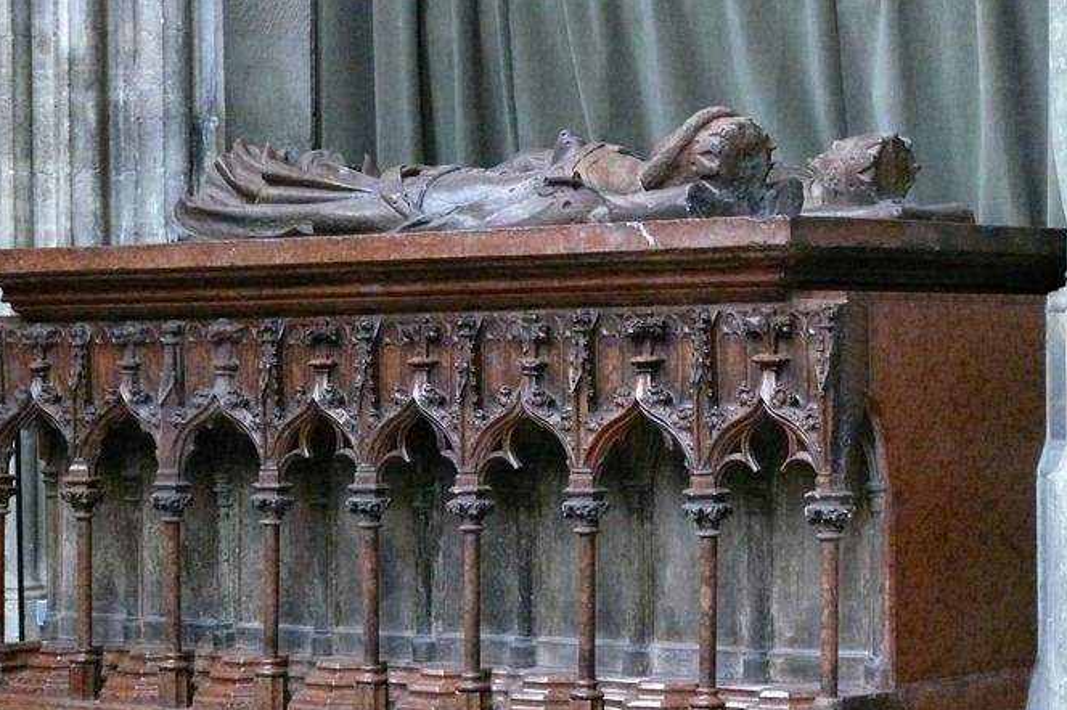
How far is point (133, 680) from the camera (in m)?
9.733
